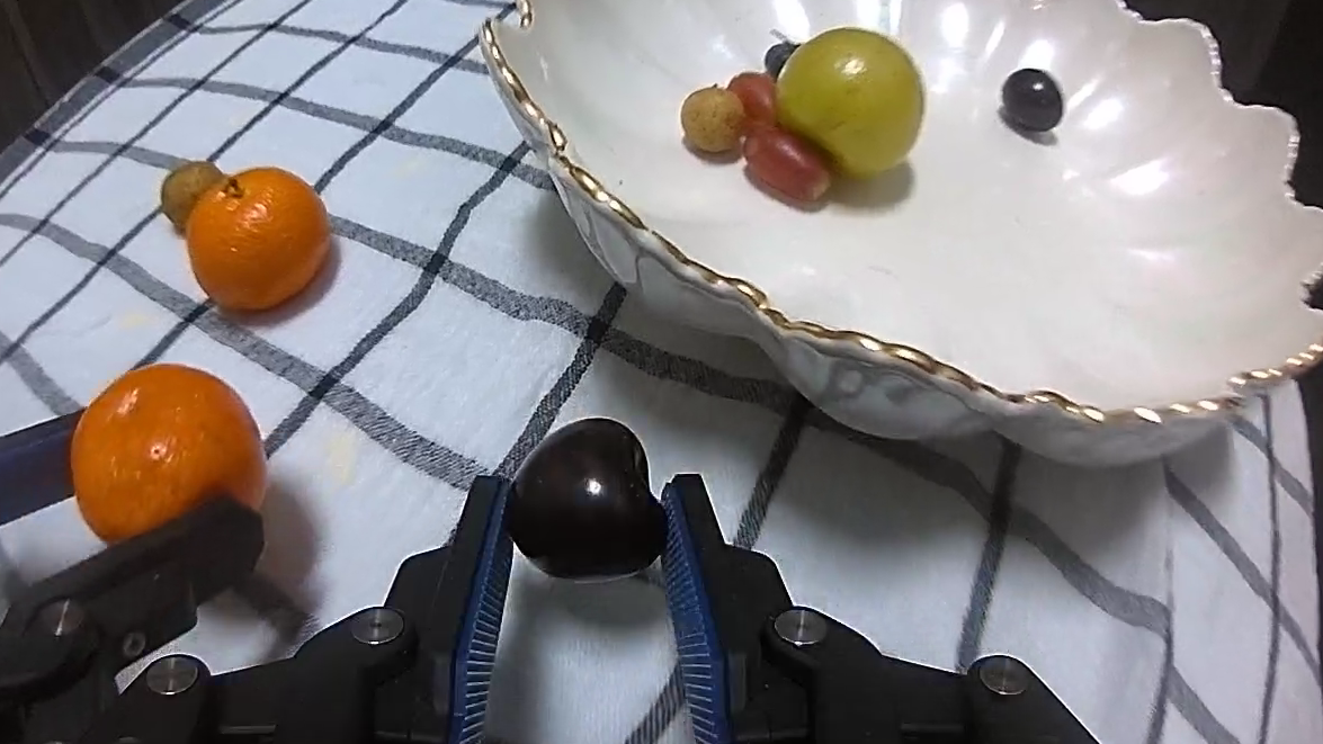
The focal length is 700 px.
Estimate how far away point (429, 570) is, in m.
0.092
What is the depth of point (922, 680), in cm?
7.0
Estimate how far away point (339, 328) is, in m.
0.197
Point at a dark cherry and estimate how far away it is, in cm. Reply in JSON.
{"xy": [584, 516], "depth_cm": 10.7}
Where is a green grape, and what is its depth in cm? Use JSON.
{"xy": [854, 93], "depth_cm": 18.6}
